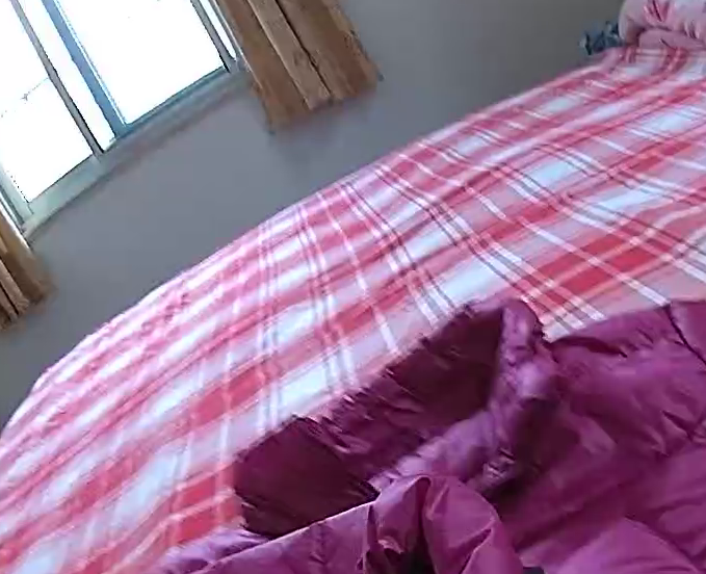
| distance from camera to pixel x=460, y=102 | 2.03 metres |
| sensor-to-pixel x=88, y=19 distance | 1.97 metres |
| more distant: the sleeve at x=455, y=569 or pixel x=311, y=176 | Pixel x=311, y=176 |
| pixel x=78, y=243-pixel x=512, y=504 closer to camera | Pixel x=512, y=504 |
